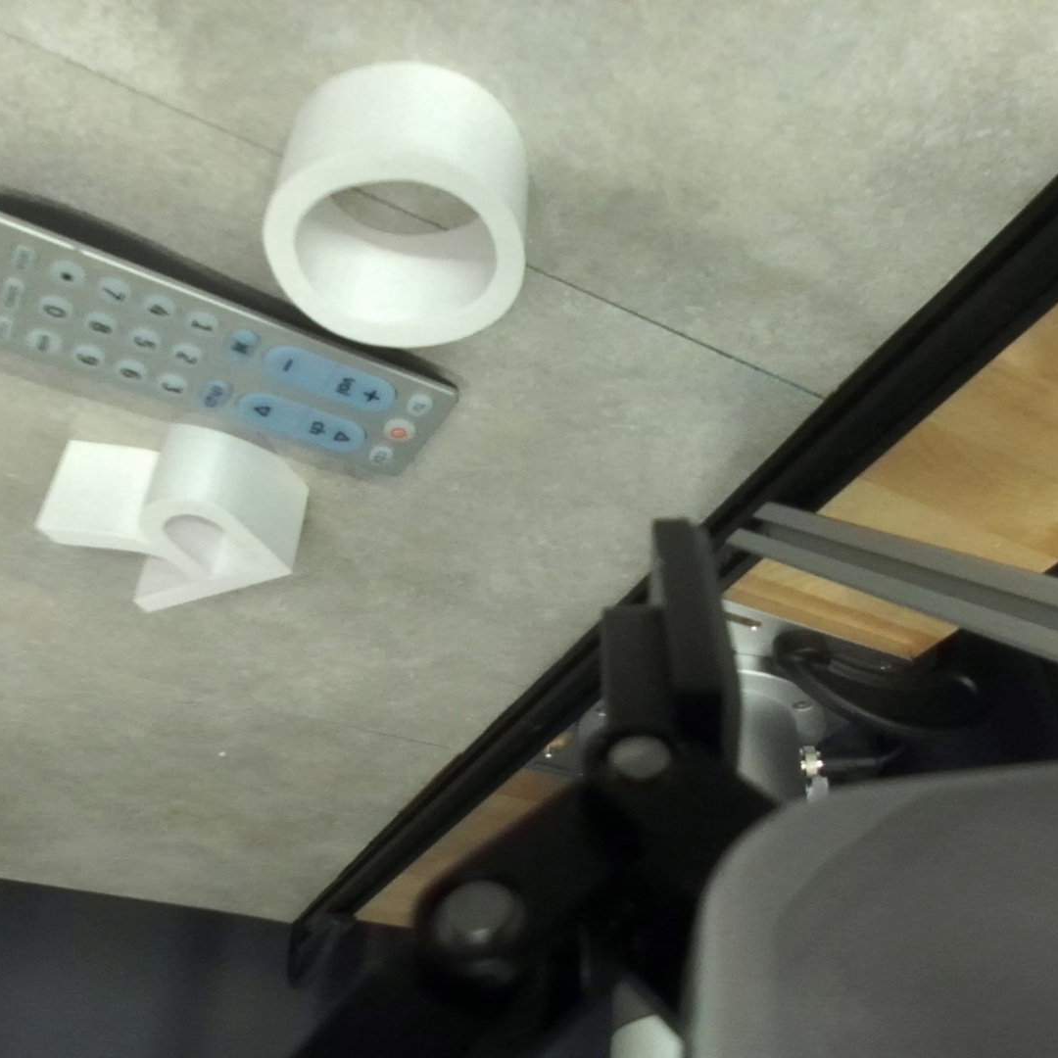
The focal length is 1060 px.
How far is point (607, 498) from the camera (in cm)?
40.9
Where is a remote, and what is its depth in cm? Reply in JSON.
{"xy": [37, 280], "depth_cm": 28.9}
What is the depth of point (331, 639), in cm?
48.4
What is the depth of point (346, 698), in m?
0.526
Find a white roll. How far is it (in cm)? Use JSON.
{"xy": [403, 122], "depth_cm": 25.4}
